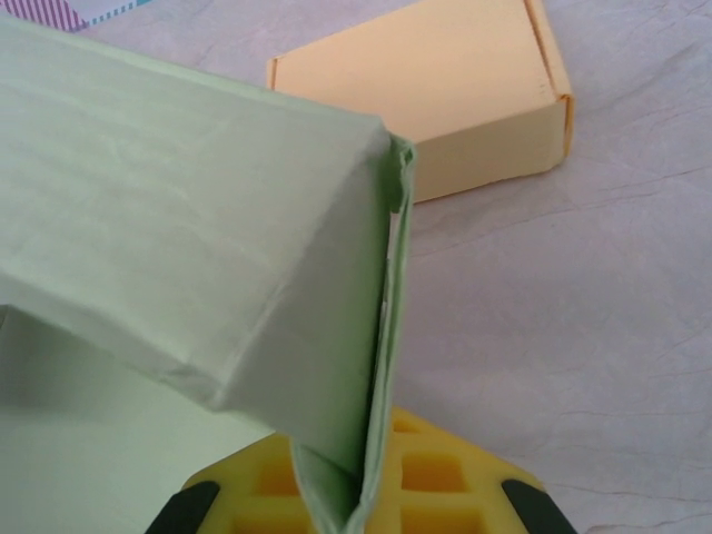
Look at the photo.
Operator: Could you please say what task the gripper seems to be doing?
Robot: Handling a green box, perhaps opening or closing it.
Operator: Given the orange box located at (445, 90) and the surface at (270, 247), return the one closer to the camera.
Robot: Pretty sure it's the surface at (270, 247).
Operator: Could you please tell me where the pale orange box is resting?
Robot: The pale orange box is resting on a greyish marble-patterned surface.
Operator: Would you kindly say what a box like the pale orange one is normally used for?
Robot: It is normally used for holding, storing or packaging things.
